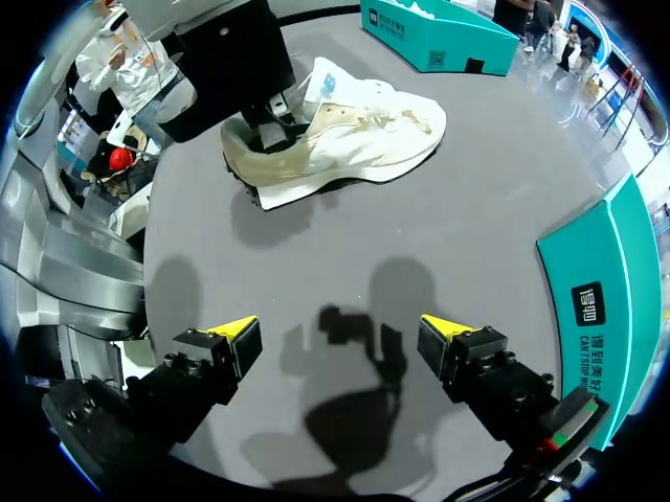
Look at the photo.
The shoe at (352, 132) sits 21.1 centimetres from the camera.
From the lens, point (477, 371) is about 5.5 centimetres away.
Point (238, 225) appears at a camera distance of 27.8 centimetres.
The actual distance between the shoe at (352, 132) and point (401, 93) is close to 9.5 centimetres.
The z-distance from the camera to point (317, 135) is 19.9 centimetres.
In camera coordinates, point (290, 152) has a depth of 20.4 centimetres.
